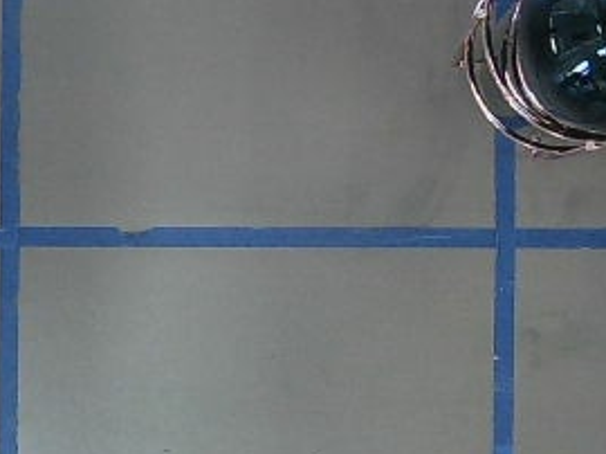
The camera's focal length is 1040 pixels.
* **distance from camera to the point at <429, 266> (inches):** 20.0
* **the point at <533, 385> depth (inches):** 19.9
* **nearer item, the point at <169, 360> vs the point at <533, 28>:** point at <533, 28>
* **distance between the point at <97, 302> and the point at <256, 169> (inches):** 4.0
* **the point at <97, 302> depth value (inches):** 20.3
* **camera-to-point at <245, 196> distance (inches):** 20.2
